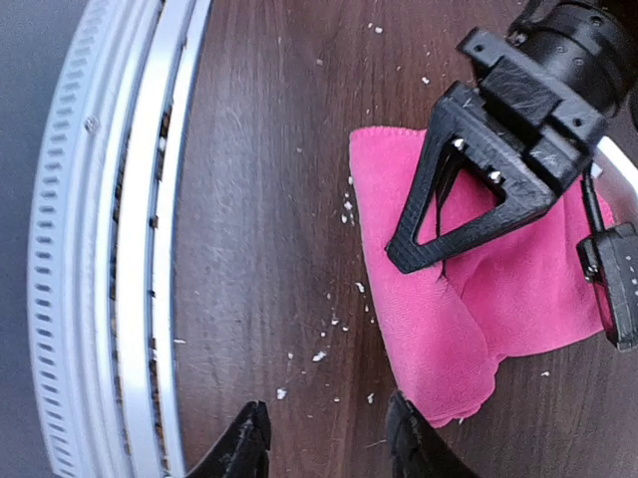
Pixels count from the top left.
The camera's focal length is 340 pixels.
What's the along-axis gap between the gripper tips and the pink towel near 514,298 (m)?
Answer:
To be level with the pink towel near 514,298, the gripper must still advance 0.079 m.
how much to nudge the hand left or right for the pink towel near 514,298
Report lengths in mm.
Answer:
The lateral offset of the pink towel near 514,298 from the gripper fingertips is 107 mm right.
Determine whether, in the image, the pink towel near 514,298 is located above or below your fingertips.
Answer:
In the image, the pink towel near 514,298 is above the fingertips.
